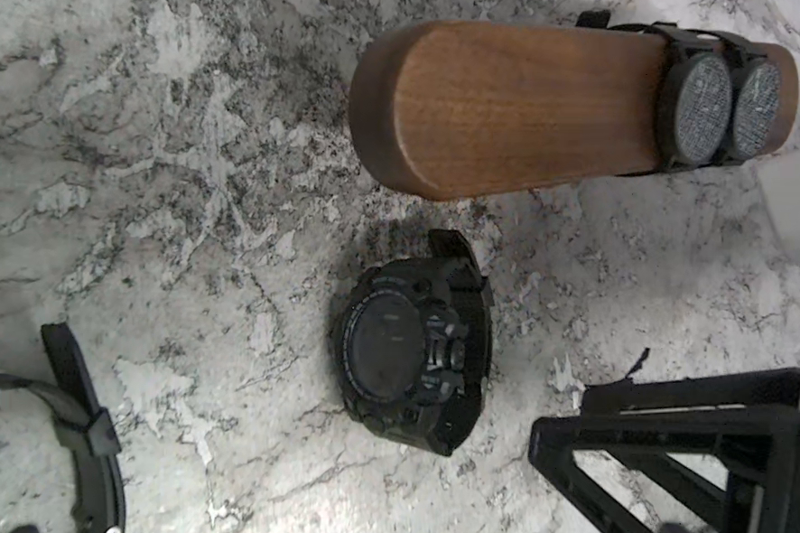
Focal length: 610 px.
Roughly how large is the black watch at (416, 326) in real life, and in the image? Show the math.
Physical span ~ 8.3 cm
Edges: (394, 440), (436, 230)
Span in pixels = sqrt((436 - 394)**2 + (440 - 230)**2) = 214 px
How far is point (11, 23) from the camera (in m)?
0.188
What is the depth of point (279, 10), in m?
0.239
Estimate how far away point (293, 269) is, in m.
0.230
